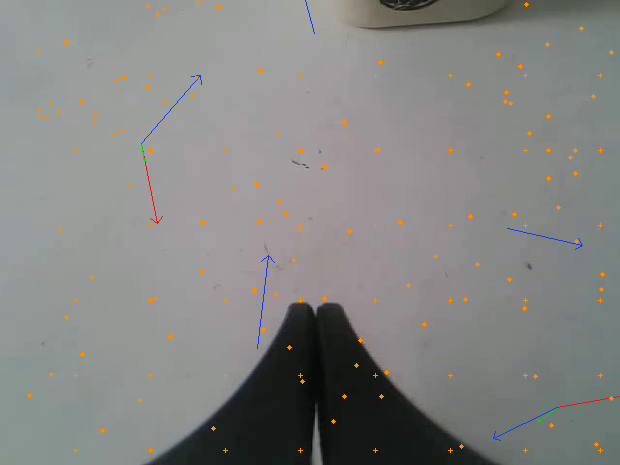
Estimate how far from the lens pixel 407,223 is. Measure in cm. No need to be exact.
27 cm.
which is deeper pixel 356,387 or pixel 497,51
Pixel 497,51.
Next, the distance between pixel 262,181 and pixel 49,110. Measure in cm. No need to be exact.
21 cm.
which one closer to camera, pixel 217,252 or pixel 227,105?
Pixel 217,252.
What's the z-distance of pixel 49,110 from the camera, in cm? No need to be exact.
39 cm.
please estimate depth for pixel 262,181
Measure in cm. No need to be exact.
30 cm.
